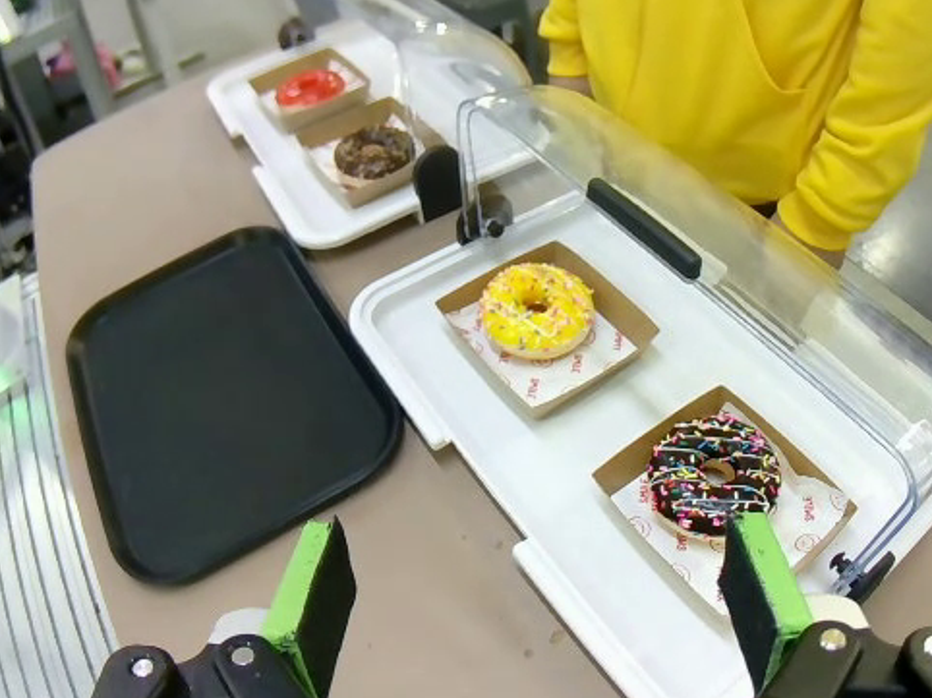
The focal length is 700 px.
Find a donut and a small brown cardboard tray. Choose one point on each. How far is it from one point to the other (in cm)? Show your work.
Donut: at (534, 312), depth ≈ 59.1 cm
Small brown cardboard tray: at (544, 385), depth ≈ 55.6 cm
Gap across the image ≈ 5.9 cm
Depth gap = 59.1 - 55.6 = 3.5 cm
Total distance = √(gap across the image² + depth gap²) = √(5.9² + 3.5²) = 6.9 cm
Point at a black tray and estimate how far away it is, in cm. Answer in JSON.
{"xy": [234, 408], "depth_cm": 57.2}
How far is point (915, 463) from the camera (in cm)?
33.4
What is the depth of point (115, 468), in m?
0.535
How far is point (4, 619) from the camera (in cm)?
49.4
